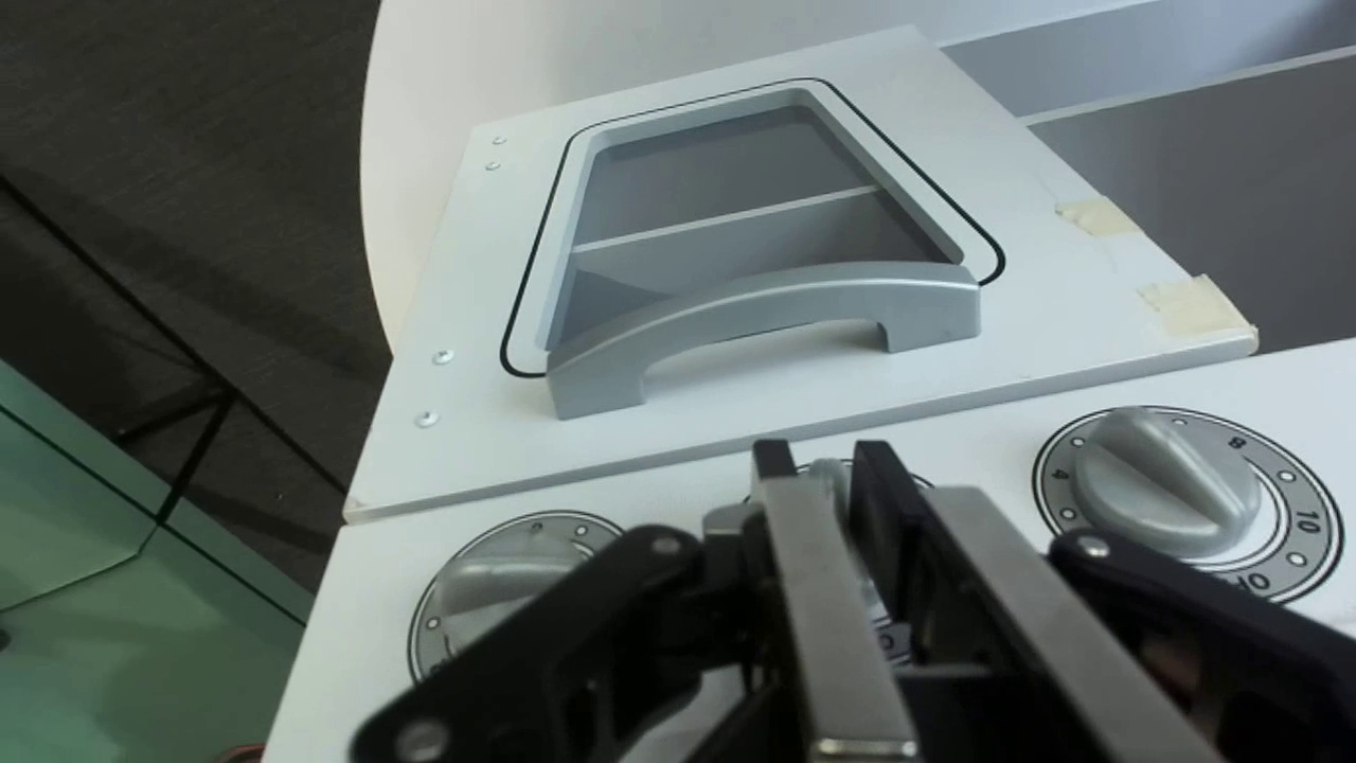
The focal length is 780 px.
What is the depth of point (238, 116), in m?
1.163
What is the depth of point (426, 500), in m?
0.214
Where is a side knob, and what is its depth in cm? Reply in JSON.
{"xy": [499, 578], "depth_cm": 17.1}
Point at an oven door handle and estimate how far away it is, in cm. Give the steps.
Position in the image: (762, 308)
Endpoints: (549, 370), (975, 284)
Size in the image = sqrt((975 - 549)^2 + (370 - 284)^2) = 435 px
Actual size: about 11.9 cm
Depth = focal length * actual size / size in the image = 780 * 11.9 / 435 = 21.3 cm
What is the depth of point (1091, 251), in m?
0.239
